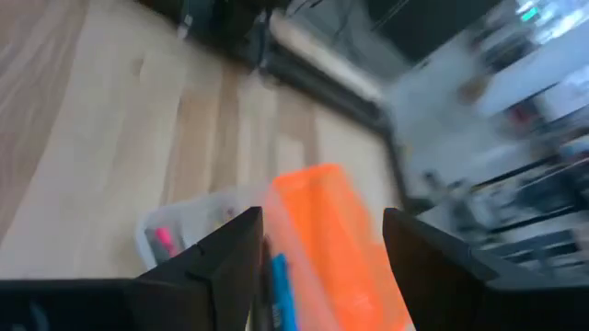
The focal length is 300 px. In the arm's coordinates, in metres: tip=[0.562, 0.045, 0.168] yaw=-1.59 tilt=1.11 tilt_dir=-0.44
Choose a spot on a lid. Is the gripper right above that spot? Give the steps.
Lid: at (331, 240)
Where the gripper would land: (158, 296)
Gap right in the image ~ 0.190 m
Gap up in the image ~ 0.089 m
Image right, in the arm's axes = (cos(yaw), sin(yaw)) = (cos(-1.59), sin(-1.59)) = (-0.019, -1.000)
Image up, in the arm's axes = (-sin(yaw), cos(yaw)) = (1.000, -0.019)
Move = gap right * image right + gap up * image up = 0.190 * (-0.019, -1.000) + 0.089 * (1.000, -0.019) = (0.085, -0.192) m
New position = tip + move = (0.562, 0.045) + (0.085, -0.192) = (0.647, -0.147) m
Length of the move = sqrt(0.085**2 + (-0.192)**2) = 0.210 m
Lined up (within 0.02 m)? 0.210 >= 0.02, so no
